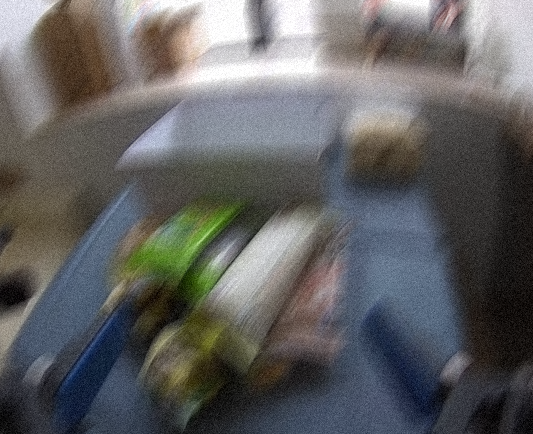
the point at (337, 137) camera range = 0.587 meters
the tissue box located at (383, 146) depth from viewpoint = 0.442 meters
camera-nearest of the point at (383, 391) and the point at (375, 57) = The point at (383, 391)
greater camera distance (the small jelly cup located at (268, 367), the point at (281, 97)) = The point at (281, 97)
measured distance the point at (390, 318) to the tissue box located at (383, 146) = 0.411 meters
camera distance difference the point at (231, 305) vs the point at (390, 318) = 0.136 meters
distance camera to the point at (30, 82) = 0.655 meters
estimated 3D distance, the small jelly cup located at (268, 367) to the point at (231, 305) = 0.067 meters
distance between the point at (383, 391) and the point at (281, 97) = 0.537 meters
